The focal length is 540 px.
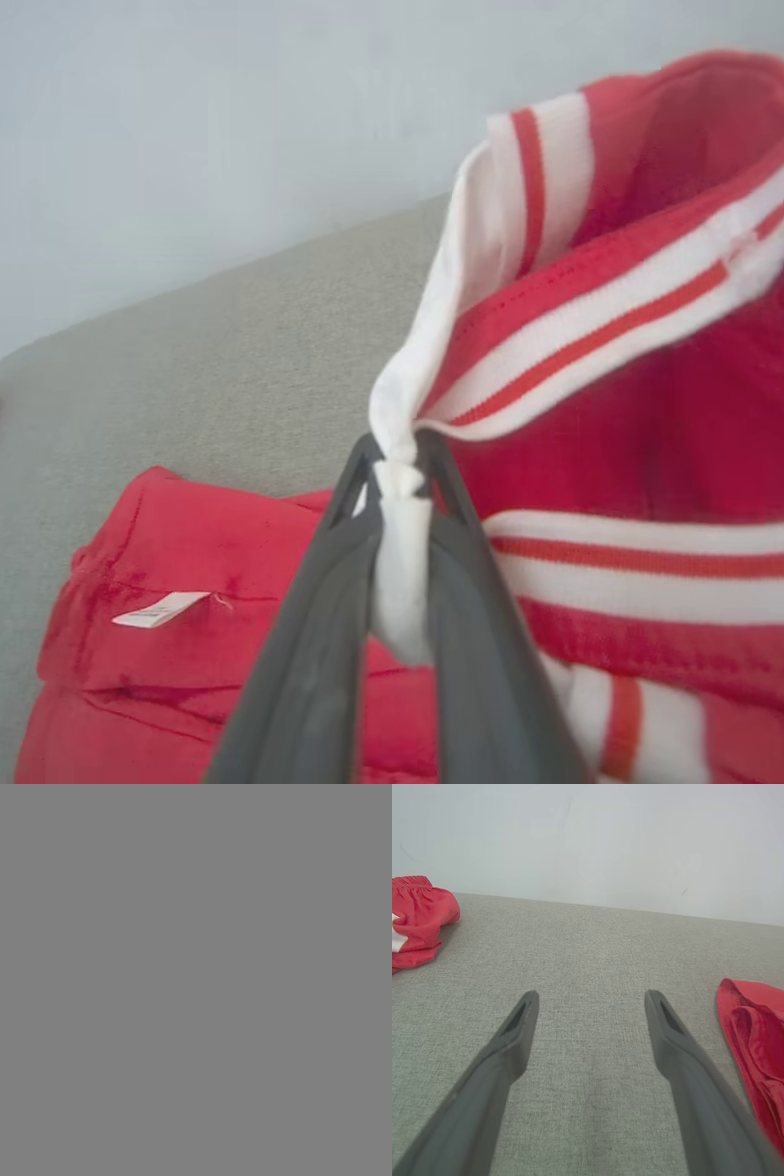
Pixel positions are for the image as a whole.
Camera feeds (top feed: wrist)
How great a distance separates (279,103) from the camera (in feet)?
1.764

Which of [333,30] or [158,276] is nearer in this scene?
[333,30]

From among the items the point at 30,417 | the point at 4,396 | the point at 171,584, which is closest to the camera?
the point at 171,584

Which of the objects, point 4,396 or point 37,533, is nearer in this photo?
point 37,533

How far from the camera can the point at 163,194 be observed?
631 millimetres

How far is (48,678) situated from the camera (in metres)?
0.257

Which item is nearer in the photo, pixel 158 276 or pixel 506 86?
pixel 506 86

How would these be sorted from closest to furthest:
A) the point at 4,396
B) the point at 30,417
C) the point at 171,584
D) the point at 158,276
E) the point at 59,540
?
the point at 171,584 < the point at 59,540 < the point at 30,417 < the point at 4,396 < the point at 158,276

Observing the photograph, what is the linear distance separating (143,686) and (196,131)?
53.1 cm

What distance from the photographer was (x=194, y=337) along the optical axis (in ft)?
1.393

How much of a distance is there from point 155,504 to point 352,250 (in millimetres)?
224

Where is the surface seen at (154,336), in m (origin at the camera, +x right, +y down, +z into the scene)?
(-0.200, -0.047, 0.462)

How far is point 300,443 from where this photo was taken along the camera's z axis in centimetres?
28.7

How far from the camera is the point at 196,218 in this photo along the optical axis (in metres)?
0.644

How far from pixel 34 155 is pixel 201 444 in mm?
505

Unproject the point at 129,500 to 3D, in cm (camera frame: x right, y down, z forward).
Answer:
(-14.9, 6.2, 30.5)

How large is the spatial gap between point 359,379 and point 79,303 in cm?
64.8

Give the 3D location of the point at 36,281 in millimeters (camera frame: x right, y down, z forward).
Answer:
(-490, -150, 759)

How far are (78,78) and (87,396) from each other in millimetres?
336

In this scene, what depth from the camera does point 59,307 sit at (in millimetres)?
788

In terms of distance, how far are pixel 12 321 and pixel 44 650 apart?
722mm

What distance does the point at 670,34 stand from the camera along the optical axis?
43.9 cm

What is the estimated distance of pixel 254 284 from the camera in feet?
1.452
